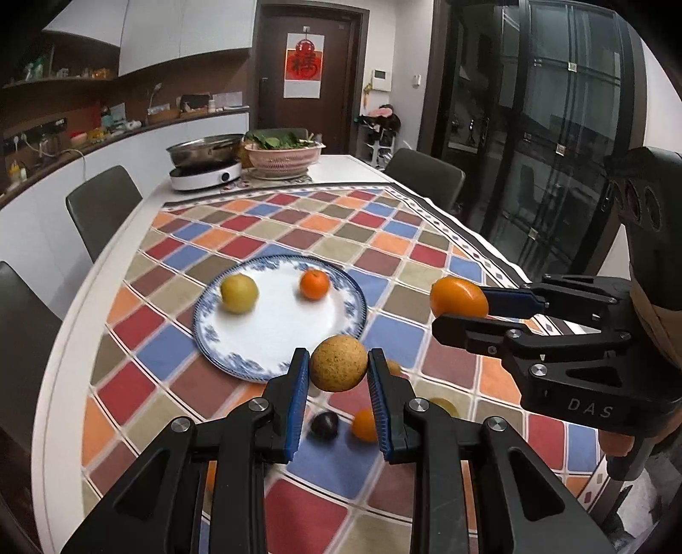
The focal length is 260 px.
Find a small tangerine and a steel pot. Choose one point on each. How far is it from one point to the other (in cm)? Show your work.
Small tangerine: at (314, 284), depth ≈ 32.8 cm
Steel pot: at (204, 164), depth ≈ 64.2 cm
Difference across the image ≈ 51.9 cm
Depth difference = 64.2 - 32.8 = 31.4 cm
Straight-line distance = √(difference across the image² + depth difference²) = √(51.9² + 31.4²) = 60.7 cm
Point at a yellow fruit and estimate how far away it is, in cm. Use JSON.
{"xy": [239, 293], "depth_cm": 29.1}
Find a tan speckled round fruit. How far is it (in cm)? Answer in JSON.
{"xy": [338, 362], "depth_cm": 10.4}
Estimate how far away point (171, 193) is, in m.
0.68
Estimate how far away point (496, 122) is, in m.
1.14
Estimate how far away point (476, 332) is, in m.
0.12
